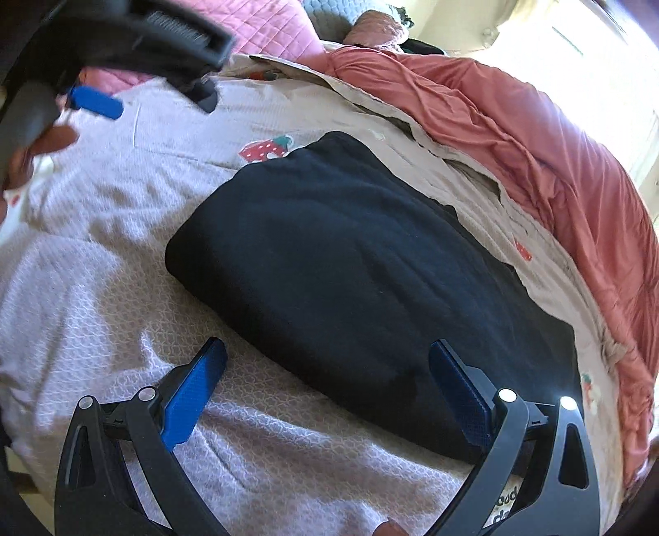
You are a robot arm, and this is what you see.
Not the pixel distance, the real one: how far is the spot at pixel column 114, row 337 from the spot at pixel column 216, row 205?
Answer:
Approximately 8.1cm
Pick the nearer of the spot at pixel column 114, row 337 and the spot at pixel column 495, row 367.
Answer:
The spot at pixel column 114, row 337
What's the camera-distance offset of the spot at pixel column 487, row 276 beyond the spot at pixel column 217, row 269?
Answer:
Approximately 10.4cm
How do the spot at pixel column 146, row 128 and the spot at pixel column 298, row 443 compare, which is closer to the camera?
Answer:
The spot at pixel column 298, row 443
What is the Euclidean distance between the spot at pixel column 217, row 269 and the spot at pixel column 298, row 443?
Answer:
Approximately 7.9cm
